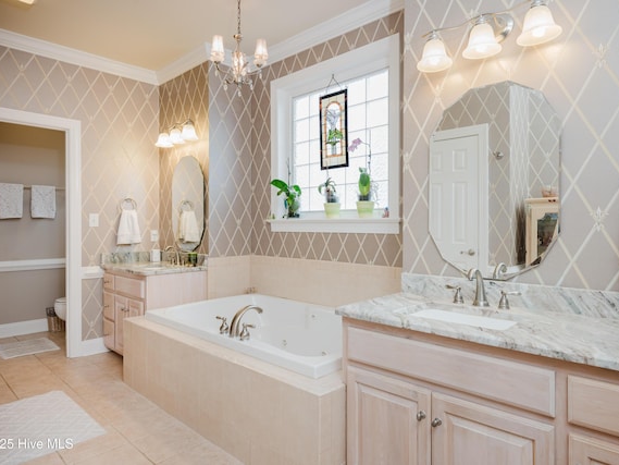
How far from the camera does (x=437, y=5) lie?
7.03 feet

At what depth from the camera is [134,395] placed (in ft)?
9.61

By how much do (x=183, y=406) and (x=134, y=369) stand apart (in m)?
0.72

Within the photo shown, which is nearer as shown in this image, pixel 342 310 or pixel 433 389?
pixel 433 389

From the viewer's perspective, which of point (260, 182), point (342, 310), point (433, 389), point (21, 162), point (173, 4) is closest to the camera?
point (433, 389)

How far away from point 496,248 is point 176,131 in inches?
119

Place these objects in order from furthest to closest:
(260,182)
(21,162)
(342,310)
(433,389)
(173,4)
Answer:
1. (21,162)
2. (260,182)
3. (173,4)
4. (342,310)
5. (433,389)

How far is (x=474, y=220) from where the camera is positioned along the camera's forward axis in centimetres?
203

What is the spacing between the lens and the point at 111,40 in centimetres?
349

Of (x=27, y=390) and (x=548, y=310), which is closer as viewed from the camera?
(x=548, y=310)

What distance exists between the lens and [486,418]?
1.39 meters

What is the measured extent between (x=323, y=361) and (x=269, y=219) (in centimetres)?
186

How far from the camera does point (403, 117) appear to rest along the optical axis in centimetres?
254

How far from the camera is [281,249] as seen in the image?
358 cm

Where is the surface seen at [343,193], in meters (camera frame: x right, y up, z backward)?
(0.27, 0.31, -3.20)

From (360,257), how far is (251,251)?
129 cm

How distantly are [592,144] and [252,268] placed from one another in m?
2.86

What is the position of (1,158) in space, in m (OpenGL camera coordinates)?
(-3.40, 0.82, -4.57)

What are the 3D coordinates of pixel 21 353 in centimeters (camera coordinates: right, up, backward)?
(-273, -114, -391)

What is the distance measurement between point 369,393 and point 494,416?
54 centimetres

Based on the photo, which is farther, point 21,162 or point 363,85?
point 21,162

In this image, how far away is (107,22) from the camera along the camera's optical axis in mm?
3160

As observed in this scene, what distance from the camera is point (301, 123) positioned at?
3.55 m
